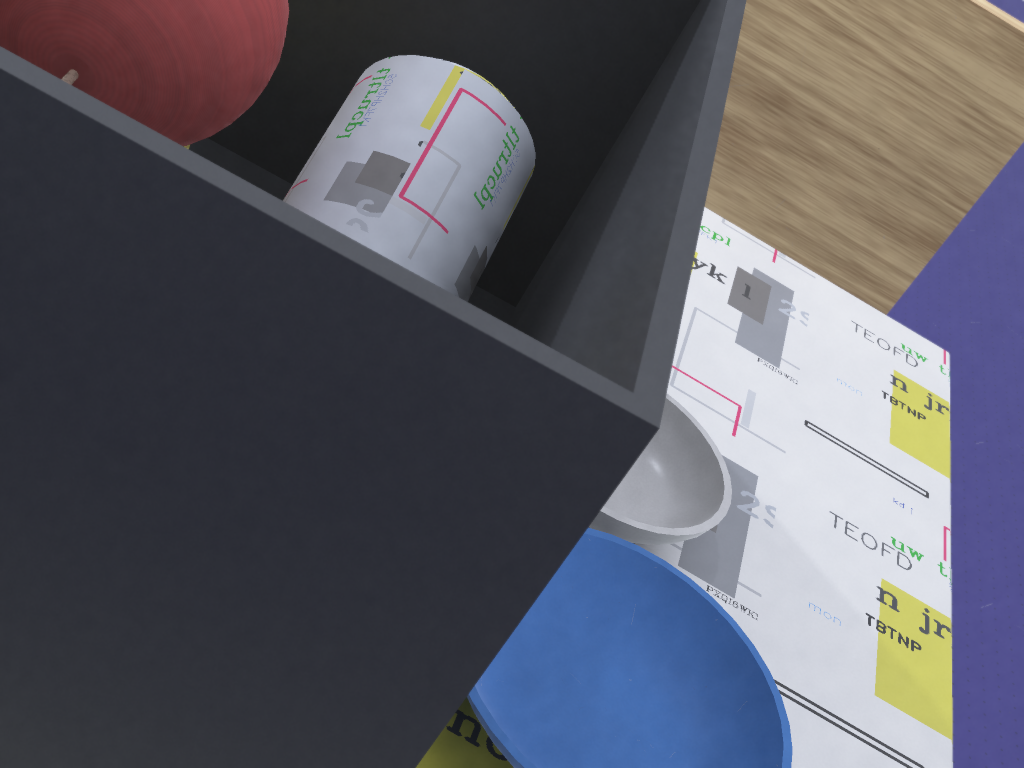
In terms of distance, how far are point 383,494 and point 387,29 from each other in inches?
12.05

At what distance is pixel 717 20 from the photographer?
407 mm

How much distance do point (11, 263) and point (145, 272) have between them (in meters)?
0.023

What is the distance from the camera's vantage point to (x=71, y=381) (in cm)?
25.0

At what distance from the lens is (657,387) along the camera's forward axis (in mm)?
240

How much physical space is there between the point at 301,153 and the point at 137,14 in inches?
8.21

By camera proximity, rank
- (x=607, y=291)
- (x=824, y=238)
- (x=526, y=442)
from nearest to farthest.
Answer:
(x=526, y=442) < (x=607, y=291) < (x=824, y=238)

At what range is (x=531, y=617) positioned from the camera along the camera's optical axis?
17.21 inches

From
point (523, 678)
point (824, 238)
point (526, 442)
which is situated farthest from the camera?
point (824, 238)

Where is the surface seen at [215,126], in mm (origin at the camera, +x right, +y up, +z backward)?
(-76, 66, -376)

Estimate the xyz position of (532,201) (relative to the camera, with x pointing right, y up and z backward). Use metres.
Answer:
(0.008, 0.067, -0.542)

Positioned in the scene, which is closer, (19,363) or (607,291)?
(19,363)

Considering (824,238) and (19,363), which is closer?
(19,363)

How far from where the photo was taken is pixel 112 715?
292 millimetres

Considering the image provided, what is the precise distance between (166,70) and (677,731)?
0.771 feet

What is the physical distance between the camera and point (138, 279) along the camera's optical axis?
0.774 feet

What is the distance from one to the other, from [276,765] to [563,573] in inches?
6.68

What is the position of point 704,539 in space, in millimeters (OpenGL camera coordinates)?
(68, -55, -517)

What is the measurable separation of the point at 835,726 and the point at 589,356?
0.733 ft

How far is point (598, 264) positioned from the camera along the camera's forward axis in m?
0.376

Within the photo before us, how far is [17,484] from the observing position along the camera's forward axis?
26.4cm

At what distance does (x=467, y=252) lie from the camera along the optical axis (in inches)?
16.45

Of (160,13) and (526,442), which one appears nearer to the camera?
(526,442)
